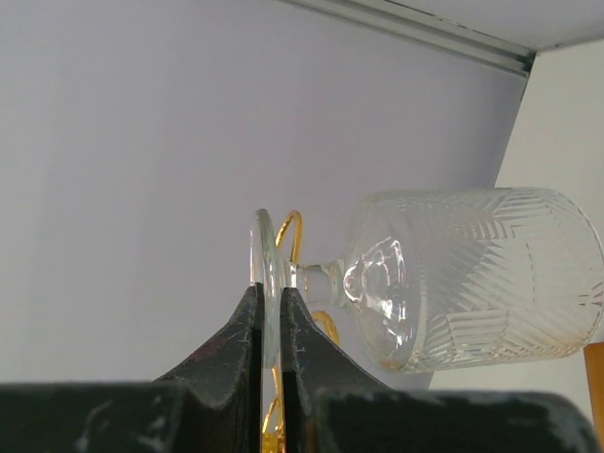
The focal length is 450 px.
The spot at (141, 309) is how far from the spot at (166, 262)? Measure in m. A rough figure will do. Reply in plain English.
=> Between the spot at (166, 262) and the spot at (141, 309), the distance is 0.08 meters.
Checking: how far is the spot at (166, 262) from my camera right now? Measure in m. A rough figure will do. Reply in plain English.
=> The spot at (166, 262) is at a depth of 0.61 meters.
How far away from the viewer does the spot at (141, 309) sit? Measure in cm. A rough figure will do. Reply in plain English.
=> The range from the camera to the spot at (141, 309) is 62 centimeters.
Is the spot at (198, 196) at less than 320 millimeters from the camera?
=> no
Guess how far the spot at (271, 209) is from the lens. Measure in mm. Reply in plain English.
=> The camera is separated from the spot at (271, 209) by 626 millimeters.
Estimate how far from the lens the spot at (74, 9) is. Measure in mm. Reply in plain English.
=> The distance between the lens and the spot at (74, 9) is 521 millimeters.
